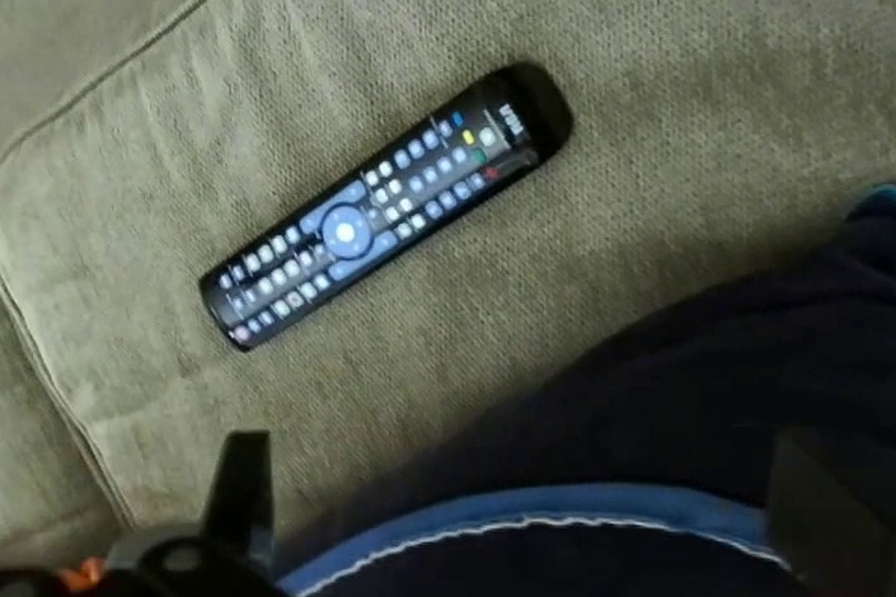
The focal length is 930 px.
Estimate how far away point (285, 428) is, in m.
0.525
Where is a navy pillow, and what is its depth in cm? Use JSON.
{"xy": [548, 590], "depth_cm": 29.9}
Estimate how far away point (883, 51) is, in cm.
36.5
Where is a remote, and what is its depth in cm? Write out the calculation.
Location: (386, 208)
Endpoints: (211, 316), (558, 91)
Size in pixels = √((558 - 211)² + (316 - 91)²) = 414 px
Actual size ≈ 20.9 cm
Depth = focal length × actual size / size in pixels = 930 × 20.9 / 414 = 46.9 cm
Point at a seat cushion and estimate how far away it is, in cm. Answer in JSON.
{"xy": [739, 69], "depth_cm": 37.9}
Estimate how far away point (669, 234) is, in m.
0.402
